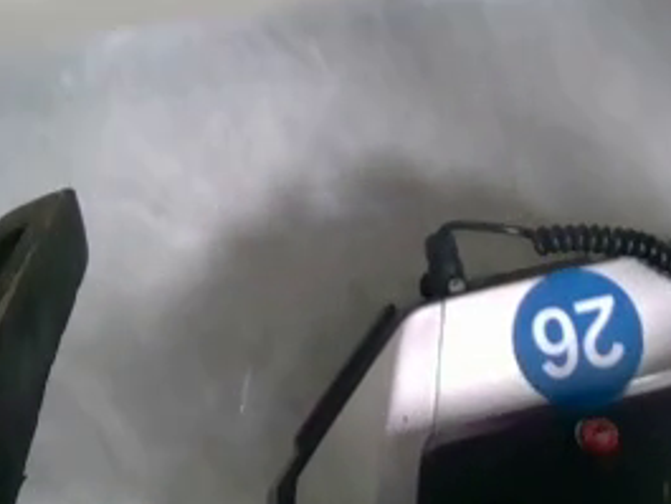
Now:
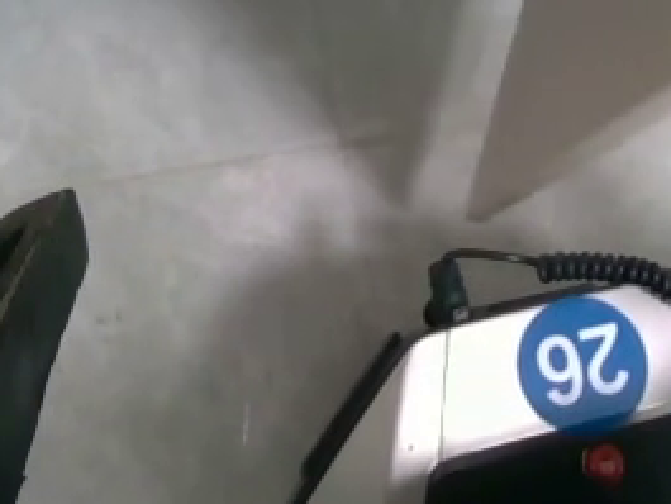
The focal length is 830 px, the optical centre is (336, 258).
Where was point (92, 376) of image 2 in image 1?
hidden
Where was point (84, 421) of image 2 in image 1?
out of view
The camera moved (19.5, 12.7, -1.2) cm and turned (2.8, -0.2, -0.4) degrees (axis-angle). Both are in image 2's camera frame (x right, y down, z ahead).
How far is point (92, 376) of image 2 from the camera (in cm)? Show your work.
Match in image 1: hidden, so can't triangulate
Estimated depth ≈ 78.9 cm
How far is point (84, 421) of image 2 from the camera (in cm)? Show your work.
Match in image 1: out of view, so can't triangulate
Estimated depth ≈ 78.4 cm
